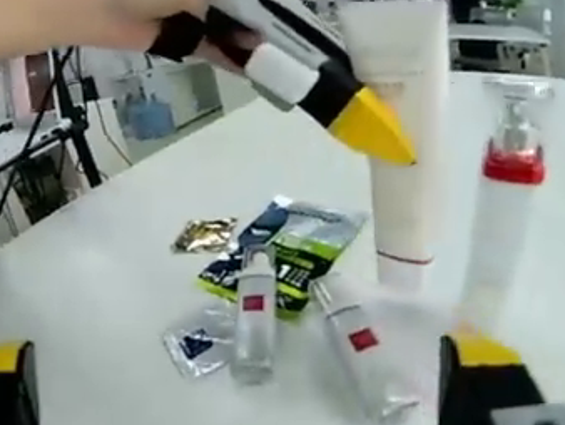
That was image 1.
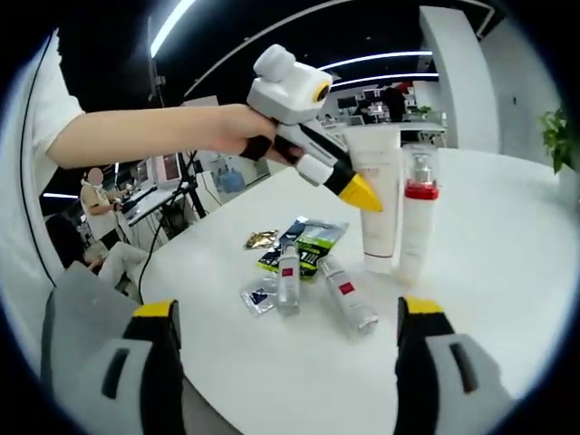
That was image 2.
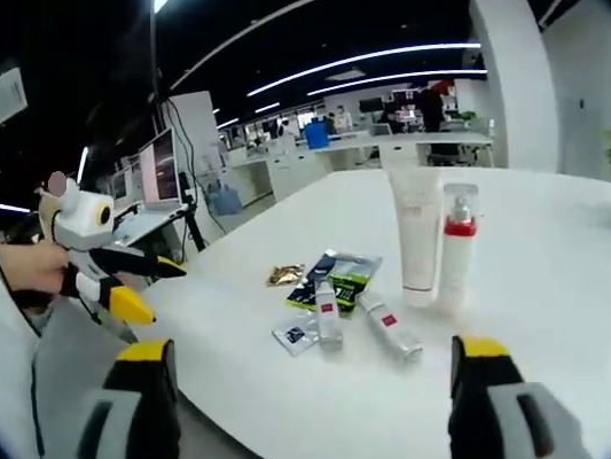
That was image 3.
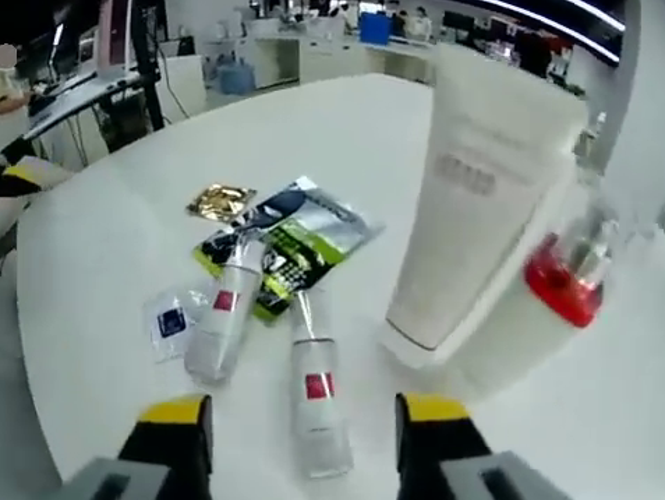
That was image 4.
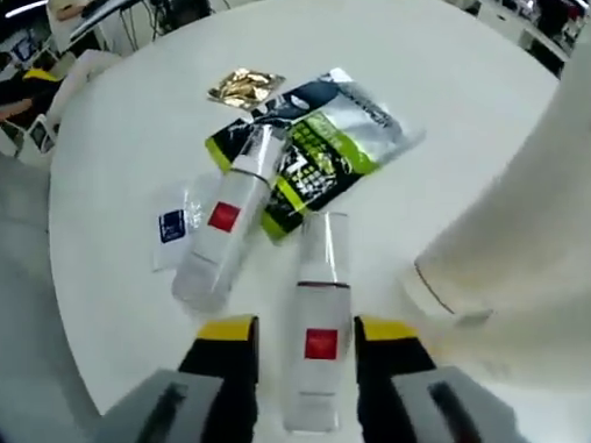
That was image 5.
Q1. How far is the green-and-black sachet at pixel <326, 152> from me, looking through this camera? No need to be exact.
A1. 178mm.

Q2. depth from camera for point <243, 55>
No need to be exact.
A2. 256mm.

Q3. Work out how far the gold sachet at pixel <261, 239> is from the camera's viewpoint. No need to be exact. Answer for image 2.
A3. 398mm.

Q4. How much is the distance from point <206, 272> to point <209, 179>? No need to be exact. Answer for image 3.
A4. 3994mm.

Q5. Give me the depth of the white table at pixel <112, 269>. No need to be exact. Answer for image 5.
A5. 150mm.

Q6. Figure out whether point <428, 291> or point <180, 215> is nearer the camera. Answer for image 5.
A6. Point <428, 291>.

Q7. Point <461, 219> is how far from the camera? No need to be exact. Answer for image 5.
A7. 79mm.

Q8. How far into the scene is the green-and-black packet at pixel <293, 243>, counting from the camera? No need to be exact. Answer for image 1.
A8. 339mm.

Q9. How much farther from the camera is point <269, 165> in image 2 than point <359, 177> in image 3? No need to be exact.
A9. 2099mm.

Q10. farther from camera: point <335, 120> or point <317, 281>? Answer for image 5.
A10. Point <335, 120>.

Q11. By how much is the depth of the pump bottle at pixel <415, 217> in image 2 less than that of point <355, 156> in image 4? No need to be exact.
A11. 245mm.

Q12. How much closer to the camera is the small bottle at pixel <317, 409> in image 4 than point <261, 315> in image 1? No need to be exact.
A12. 94mm.

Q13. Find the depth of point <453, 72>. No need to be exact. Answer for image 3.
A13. 3845mm.

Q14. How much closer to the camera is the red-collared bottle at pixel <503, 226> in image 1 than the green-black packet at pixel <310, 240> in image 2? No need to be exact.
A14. 176mm.

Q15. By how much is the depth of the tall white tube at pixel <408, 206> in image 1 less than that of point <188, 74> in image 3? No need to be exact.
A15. 2969mm.

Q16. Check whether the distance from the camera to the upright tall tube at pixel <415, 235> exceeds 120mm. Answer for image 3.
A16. Yes.

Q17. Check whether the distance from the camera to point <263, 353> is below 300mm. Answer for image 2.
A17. Yes.

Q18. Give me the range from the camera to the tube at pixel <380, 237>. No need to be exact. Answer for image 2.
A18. 204mm.

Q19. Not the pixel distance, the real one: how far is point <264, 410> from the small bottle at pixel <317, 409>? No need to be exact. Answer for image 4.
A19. 44mm.

